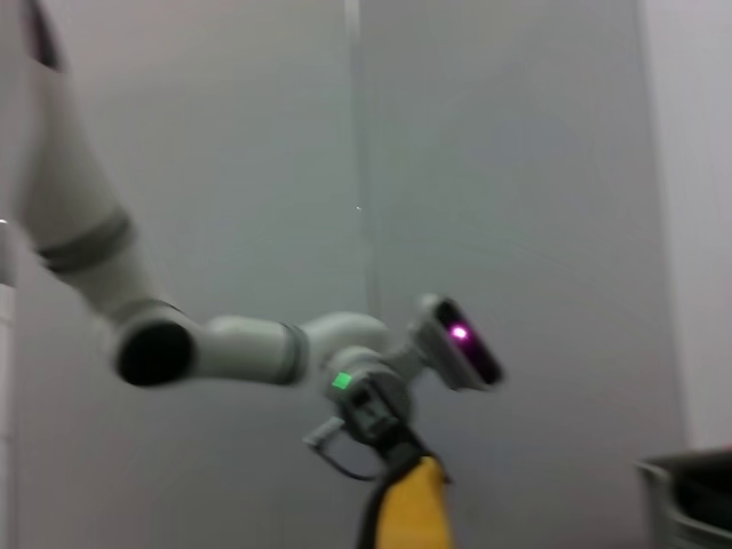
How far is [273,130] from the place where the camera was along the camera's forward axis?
76.1 centimetres

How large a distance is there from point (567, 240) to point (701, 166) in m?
0.19

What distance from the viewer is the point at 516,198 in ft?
2.67

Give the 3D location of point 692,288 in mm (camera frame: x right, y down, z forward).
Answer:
(390, 15, 855)

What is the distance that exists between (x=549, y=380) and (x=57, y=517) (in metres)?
0.53

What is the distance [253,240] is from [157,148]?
138 mm

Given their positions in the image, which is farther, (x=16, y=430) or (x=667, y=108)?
(x=667, y=108)

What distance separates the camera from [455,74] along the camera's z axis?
82.0cm

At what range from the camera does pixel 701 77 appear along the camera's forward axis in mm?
835

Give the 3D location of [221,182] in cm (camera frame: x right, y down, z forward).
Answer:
(-16.3, -10.0, 74.0)

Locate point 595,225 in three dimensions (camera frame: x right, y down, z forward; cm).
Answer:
(26.6, -6.1, 83.7)

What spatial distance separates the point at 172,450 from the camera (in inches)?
26.94

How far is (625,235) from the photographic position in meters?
0.85

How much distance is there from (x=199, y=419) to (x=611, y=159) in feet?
1.86

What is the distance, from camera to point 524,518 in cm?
76.4

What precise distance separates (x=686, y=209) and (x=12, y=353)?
0.77 m

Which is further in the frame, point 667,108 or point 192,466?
point 667,108

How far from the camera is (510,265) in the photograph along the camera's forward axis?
2.627 feet

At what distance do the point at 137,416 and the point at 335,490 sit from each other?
210 mm

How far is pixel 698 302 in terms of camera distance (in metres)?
0.85
